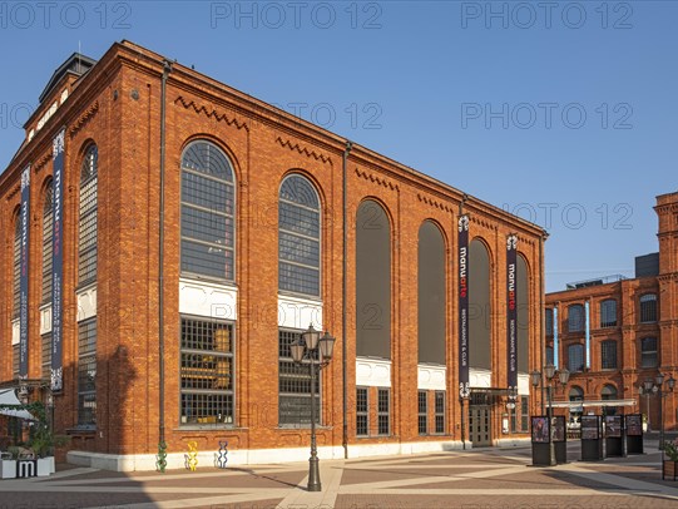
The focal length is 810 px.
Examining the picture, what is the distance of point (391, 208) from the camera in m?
40.6

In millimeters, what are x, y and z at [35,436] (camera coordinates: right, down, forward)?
(-9782, 5881, 26011)

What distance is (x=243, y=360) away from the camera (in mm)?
31007

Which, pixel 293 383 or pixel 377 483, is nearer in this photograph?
pixel 377 483

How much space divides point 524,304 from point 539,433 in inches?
942

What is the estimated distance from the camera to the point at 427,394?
4178 cm

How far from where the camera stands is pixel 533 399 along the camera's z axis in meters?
52.7

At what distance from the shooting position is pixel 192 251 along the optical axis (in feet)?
99.6

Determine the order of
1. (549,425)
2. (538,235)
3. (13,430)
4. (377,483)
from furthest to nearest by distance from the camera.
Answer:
(538,235), (13,430), (549,425), (377,483)

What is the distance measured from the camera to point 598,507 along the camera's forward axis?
17.4m

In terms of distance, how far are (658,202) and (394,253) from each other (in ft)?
129

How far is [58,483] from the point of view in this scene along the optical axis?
75.4 feet

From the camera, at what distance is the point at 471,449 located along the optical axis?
4361cm

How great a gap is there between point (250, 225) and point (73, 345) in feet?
27.1

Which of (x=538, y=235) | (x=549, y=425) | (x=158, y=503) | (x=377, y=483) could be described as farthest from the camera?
(x=538, y=235)

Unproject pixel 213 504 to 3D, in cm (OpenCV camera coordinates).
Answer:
(-283, 565, 1825)

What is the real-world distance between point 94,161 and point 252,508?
58.9 ft

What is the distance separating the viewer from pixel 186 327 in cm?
2949

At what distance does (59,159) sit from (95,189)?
142 inches

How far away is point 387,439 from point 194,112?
58.5ft

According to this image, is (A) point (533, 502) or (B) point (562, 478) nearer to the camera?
(A) point (533, 502)

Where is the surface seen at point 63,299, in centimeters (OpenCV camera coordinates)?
(-1088, 176, 3183)

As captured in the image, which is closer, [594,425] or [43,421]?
[43,421]
